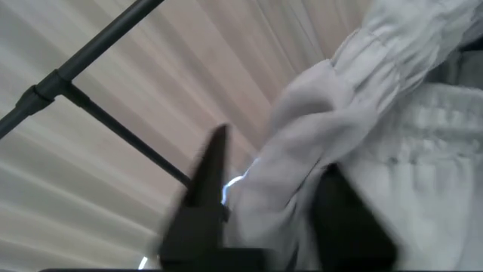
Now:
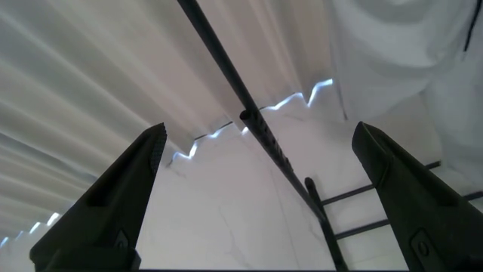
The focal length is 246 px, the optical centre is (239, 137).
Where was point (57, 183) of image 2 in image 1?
out of view
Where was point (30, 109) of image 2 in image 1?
[15, 234]
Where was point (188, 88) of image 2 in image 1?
[160, 177]
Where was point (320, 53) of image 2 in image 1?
[264, 122]
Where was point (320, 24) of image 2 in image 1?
[255, 103]
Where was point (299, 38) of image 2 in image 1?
[243, 116]
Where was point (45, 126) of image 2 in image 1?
[30, 246]
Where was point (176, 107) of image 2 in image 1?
[153, 197]
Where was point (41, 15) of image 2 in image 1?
[27, 151]
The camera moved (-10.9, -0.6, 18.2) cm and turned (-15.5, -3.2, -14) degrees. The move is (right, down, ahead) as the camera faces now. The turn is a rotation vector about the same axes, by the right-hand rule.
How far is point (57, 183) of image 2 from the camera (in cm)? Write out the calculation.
In image 1: out of view, so can't triangulate
Depth by eye ≈ 147.3 cm
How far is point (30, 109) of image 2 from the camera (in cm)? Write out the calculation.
In image 1: (15, 234)
Lens distortion: small
Without the rotation = (15, 234) rotated by (15.5, 3.2, 14) degrees = (39, 111)
Disparity in x = 39 − 30 = 9 px, too small to triangulate
Depth by eye ≈ 107.3 cm
